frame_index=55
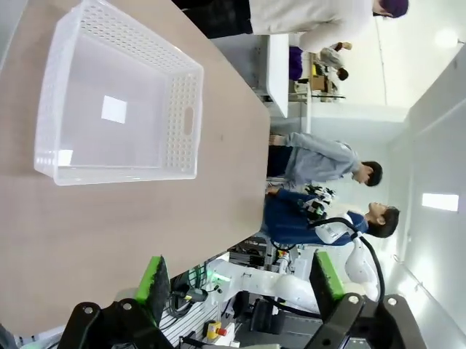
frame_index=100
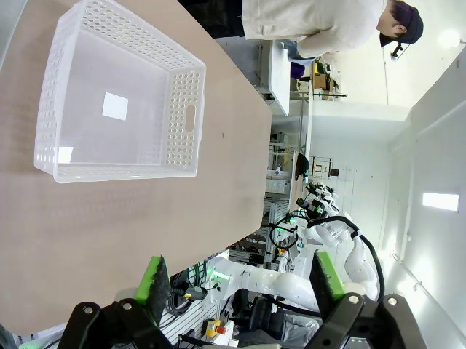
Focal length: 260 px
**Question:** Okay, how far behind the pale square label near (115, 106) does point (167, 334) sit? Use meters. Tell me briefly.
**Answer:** Roughly 0.414 meters farther from the camera.

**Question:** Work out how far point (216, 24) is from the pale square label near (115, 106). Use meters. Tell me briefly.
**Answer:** Approximately 0.897 meters.

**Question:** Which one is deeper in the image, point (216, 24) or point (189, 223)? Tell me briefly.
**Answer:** Probably point (216, 24).

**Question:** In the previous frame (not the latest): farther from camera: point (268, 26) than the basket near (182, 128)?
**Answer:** Yep.

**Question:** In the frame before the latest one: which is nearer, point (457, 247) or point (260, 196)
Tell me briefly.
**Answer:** Point (260, 196), I think.

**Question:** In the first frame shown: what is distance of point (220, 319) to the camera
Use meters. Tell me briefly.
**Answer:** About 1.258 meters from the camera.

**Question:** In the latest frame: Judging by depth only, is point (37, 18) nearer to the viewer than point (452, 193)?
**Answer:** Yep.

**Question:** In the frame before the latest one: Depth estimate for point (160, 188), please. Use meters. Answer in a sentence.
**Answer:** It's 0.493 meters away.

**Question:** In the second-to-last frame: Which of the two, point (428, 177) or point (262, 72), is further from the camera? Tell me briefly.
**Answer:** Point (428, 177), by depth.

